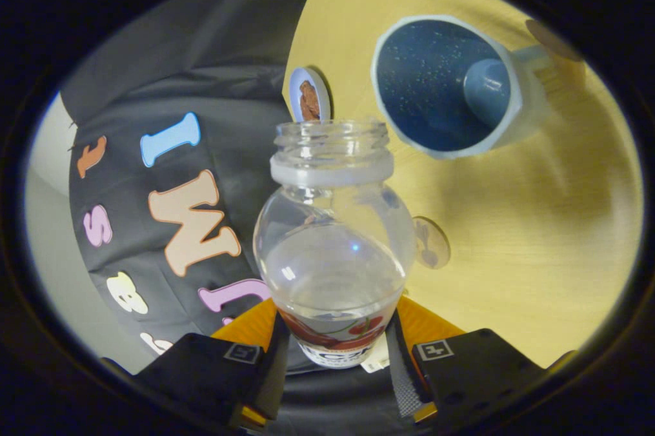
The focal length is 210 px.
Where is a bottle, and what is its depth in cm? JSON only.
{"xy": [333, 228], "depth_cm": 7.1}
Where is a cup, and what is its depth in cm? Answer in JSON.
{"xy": [459, 91], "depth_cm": 12.2}
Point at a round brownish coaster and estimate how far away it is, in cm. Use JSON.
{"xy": [430, 238], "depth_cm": 26.8}
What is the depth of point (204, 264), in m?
0.608
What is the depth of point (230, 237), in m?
0.642
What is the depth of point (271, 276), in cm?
7.7
